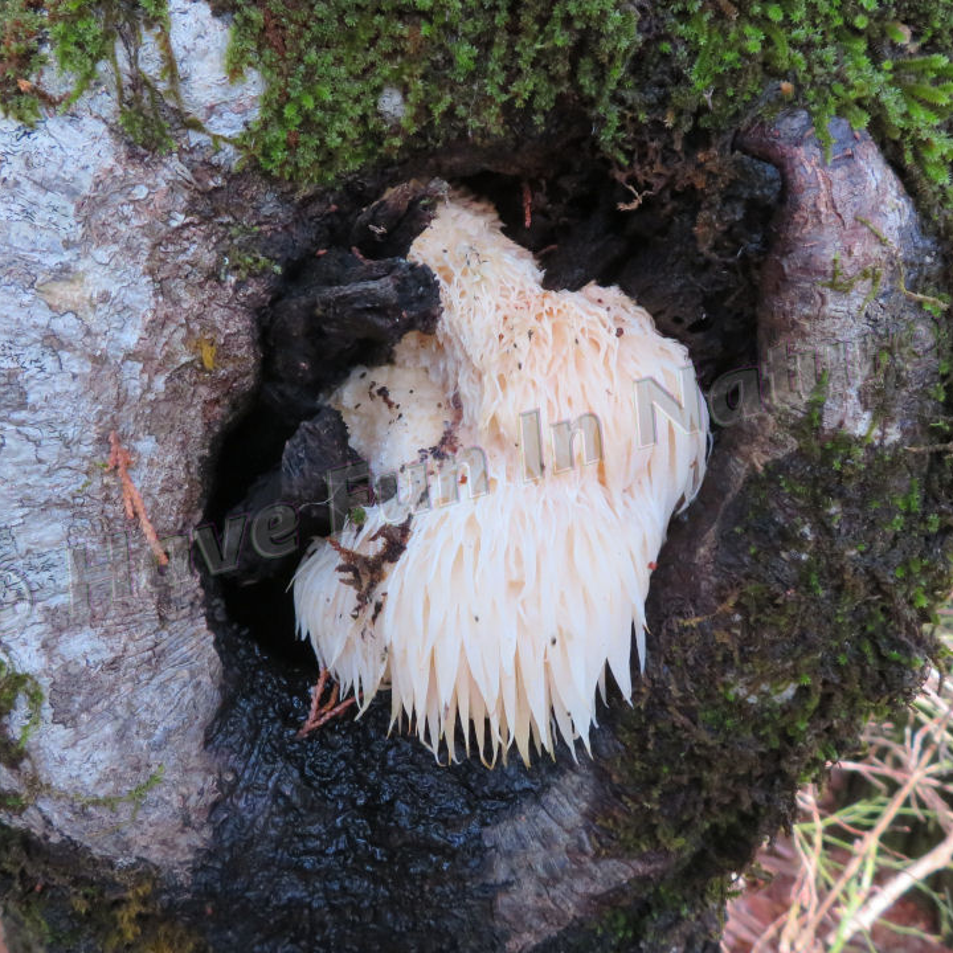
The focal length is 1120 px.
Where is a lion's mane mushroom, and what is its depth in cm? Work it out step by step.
Location: (503, 500)
Opposite edges: (452, 755), (534, 261)
Apparent size = sqrt((534 - 452)^2 + (755 - 261)^2) = 501 px
Physical size ≈ 14.3 cm
Distance = focal length * physical size / apparent size = 1120 * 14.3 / 501 = 32.0 cm
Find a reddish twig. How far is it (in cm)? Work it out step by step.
Location: (134, 498)
Opposite edges: (111, 432), (160, 565)
Apparent size = sqrt((160 - 111)^2 + (565 - 432)^2) = 142 px
Physical size ≈ 3.7 cm
Distance = focal length * physical size / apparent size = 1120 * 3.7 / 142 = 29.2 cm
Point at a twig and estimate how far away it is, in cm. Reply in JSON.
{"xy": [933, 855], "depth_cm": 47.8}
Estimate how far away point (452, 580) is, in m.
0.314
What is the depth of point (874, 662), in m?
0.322
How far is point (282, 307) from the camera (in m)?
0.301
